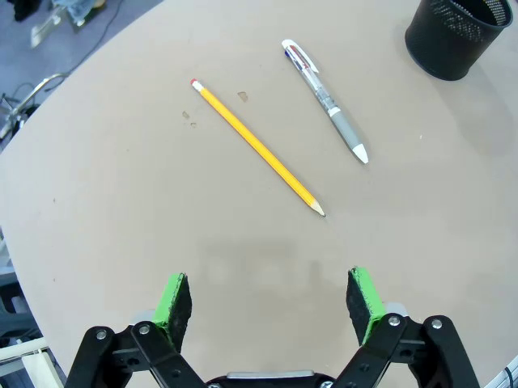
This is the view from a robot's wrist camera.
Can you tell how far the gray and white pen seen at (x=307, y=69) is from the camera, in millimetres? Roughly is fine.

Approx. 255 mm

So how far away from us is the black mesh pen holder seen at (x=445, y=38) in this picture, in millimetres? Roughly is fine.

Approx. 187 mm

